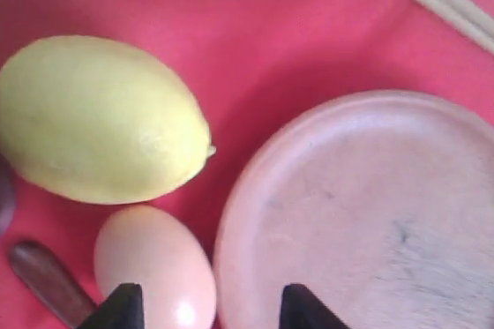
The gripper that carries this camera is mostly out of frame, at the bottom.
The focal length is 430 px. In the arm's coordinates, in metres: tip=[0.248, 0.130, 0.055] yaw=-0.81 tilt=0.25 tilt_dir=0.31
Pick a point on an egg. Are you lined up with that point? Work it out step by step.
Egg: pixel (157, 278)
Where the gripper would land: (202, 278)
Error right in the picture: about -0.015 m
Error up in the picture: about 0.002 m
Picture right, in the arm's axes = (cos(yaw), sin(yaw)) = (cos(-0.81), sin(-0.81)) = (0.689, -0.724)
Picture up, in the arm's axes = (-sin(yaw), cos(yaw)) = (0.724, 0.689)
Move = error right * picture right + error up * picture up = -0.015 * (0.689, -0.724) + 0.002 * (0.724, 0.689) = (-0.009, 0.012) m
Goal = tip + move = (0.248, 0.130) + (-0.009, 0.012) = (0.239, 0.142) m
Distance to move = sqrt((-0.009)^2 + 0.012^2) = 0.015 m
Lined up (within 0.02 m)? 0.015 < 0.02, so yes
